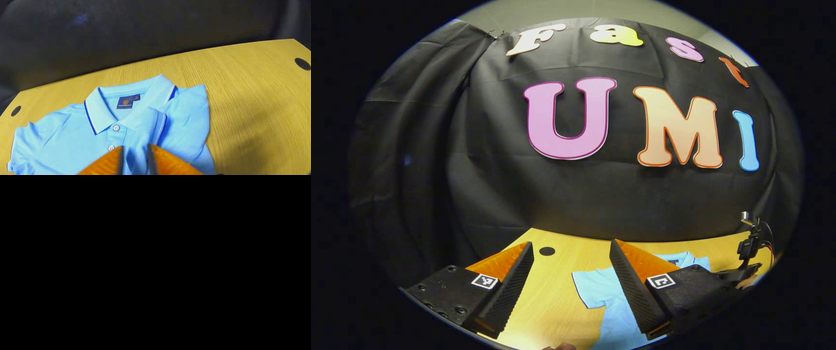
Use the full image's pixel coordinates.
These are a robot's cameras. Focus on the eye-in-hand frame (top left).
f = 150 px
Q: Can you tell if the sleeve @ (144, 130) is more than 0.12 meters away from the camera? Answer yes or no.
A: yes
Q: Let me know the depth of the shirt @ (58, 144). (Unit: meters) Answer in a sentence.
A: The range from the camera to the shirt @ (58, 144) is 0.176 meters.
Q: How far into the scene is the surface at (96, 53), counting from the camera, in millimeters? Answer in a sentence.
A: The camera is separated from the surface at (96, 53) by 307 millimeters.
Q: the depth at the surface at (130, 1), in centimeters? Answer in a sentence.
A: From the viewpoint of this photo, the surface at (130, 1) is 22.7 centimeters away.
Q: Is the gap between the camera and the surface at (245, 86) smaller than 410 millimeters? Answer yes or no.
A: yes
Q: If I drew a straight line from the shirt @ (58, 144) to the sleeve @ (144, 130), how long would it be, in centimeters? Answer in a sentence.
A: The direct distance between the shirt @ (58, 144) and the sleeve @ (144, 130) works out to 15.4 centimeters.
